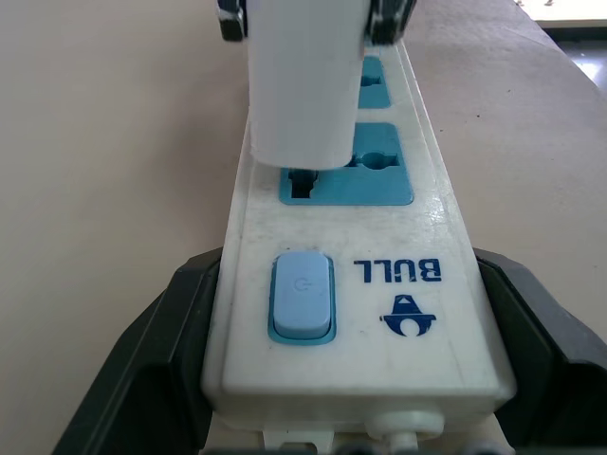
- Is the blue switch near column 302, row 305's width bigger than 1 in?
- No
- how long is the blue switch near column 302, row 305 actually, not in the image
[inches]
- 0.8 in
- Give me the depth of the blue switch near column 302, row 305. [inches]
- 2.9 in
